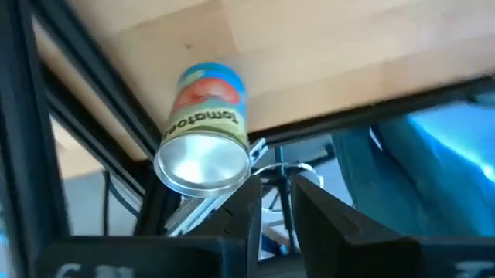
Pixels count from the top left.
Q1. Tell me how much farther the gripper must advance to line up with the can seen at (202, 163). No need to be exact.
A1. 0.07 meters

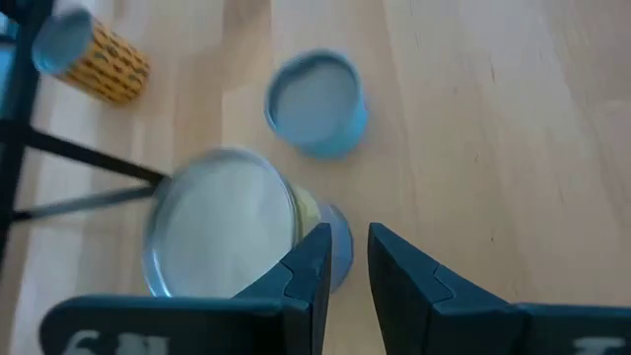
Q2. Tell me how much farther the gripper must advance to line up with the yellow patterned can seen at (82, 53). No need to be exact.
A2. 0.18 meters

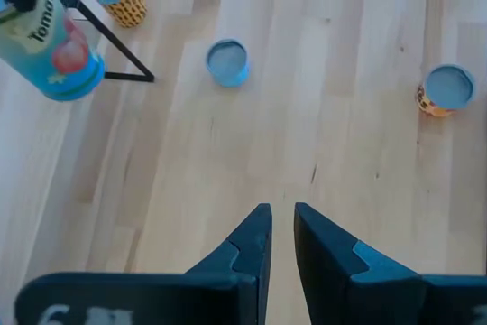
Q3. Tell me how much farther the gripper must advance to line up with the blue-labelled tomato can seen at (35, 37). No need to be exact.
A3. 0.14 meters

